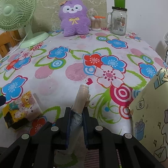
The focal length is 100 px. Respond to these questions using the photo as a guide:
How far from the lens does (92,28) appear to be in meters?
0.432

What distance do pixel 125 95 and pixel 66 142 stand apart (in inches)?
5.75

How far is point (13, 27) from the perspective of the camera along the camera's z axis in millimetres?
259

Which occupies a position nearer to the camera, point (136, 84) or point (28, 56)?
point (136, 84)

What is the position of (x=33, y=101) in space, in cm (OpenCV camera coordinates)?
(-8.5, 2.9, 14.4)

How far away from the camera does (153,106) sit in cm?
7.8

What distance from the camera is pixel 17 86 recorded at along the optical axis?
0.658 ft

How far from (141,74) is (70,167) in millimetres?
243

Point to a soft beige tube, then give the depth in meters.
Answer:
(82, 97), 0.116 meters

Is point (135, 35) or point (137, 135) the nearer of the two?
point (137, 135)

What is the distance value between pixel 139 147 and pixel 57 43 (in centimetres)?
38.5

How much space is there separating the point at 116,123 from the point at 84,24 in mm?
402

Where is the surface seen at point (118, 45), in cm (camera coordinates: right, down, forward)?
(12.7, -13.8, 31.1)

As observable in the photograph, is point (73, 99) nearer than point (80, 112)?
No

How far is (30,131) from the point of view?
0.426ft

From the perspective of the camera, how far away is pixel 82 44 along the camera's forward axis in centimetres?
32.4

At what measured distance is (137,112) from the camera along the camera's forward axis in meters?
0.115

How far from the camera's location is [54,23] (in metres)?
0.455
